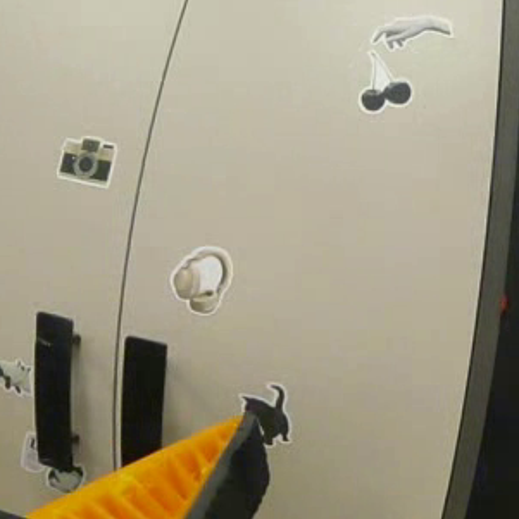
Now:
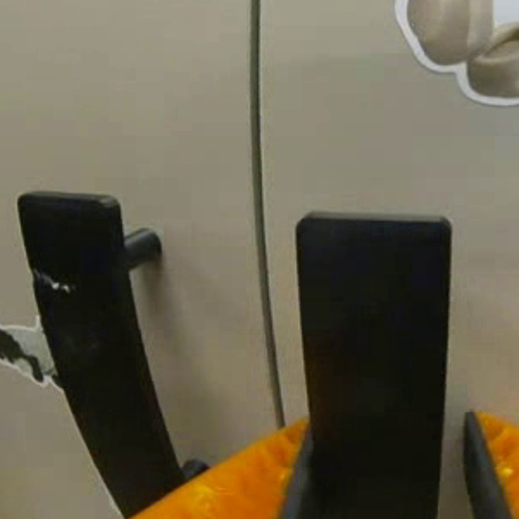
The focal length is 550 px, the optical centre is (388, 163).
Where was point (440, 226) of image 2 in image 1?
[162, 345]
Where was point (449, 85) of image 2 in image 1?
[183, 305]
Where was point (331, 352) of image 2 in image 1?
[129, 378]
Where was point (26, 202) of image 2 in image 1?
[40, 314]
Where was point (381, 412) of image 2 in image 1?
[141, 402]
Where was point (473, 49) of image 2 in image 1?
[192, 295]
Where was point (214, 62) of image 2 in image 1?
[109, 279]
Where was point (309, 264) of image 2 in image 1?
[126, 349]
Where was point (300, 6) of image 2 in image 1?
[140, 266]
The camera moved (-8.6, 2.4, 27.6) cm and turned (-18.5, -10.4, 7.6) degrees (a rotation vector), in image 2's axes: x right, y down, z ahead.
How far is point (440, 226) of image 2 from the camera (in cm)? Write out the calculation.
In image 1: (162, 345)
Lens distortion: too large to triangulate
Estimated depth ≈ 10.7 cm
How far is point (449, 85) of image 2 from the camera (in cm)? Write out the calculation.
In image 1: (183, 305)
Lens distortion: too large to triangulate
Estimated depth ≈ 13.3 cm
